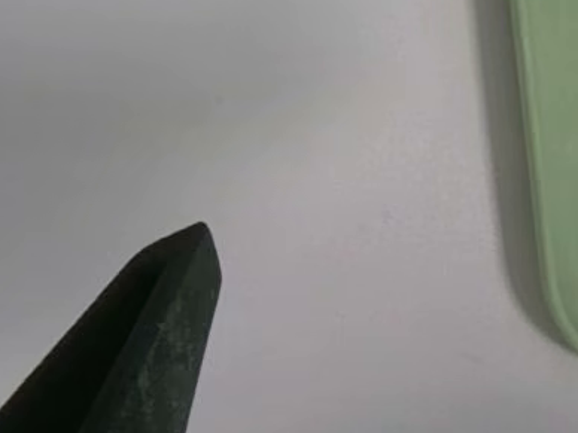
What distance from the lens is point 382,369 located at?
246 mm

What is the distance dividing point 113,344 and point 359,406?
0.151 m

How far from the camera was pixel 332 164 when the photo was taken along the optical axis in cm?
24.1

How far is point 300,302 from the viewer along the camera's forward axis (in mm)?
244

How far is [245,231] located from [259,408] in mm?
45

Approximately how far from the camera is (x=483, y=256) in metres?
0.244

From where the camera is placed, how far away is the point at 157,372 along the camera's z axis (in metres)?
0.105

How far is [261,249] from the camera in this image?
0.243m

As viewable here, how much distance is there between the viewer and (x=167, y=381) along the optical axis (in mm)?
109

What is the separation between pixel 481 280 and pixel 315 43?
0.072 m

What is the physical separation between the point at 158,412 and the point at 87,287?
0.458 feet

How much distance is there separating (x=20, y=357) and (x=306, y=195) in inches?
3.05

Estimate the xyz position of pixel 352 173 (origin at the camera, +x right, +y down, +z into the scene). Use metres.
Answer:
(0.016, -0.011, 0.242)

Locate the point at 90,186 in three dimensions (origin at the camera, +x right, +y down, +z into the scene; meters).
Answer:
(-0.045, -0.006, 0.240)

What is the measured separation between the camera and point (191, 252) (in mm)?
121

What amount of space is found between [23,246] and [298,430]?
79mm

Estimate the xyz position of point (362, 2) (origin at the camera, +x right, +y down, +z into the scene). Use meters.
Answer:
(0.019, -0.052, 0.239)

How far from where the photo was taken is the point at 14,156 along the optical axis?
24.0cm
